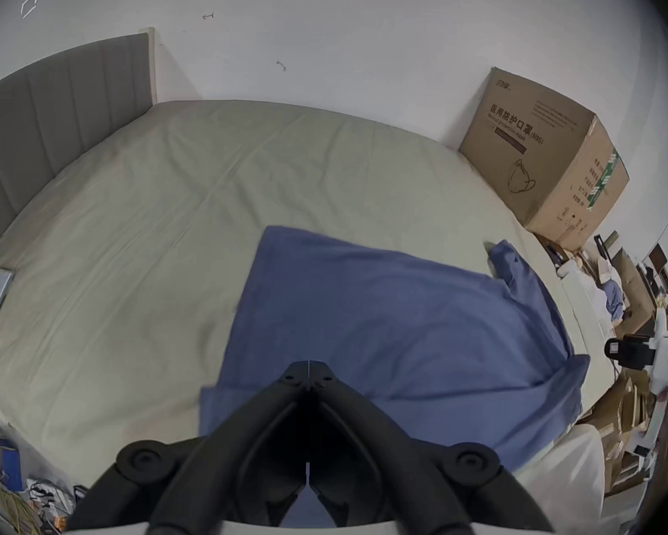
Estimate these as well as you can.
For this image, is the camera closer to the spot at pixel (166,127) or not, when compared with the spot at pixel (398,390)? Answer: No
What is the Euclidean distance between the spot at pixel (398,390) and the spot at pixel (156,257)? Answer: Approximately 34.7 centimeters
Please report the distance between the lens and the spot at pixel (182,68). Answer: Approximately 63.9 centimeters
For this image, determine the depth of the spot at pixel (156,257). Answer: Approximately 26.3 centimeters
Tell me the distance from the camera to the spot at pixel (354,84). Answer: Approximately 82.0 centimeters
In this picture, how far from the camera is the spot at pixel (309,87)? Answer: Approximately 81.8 centimeters
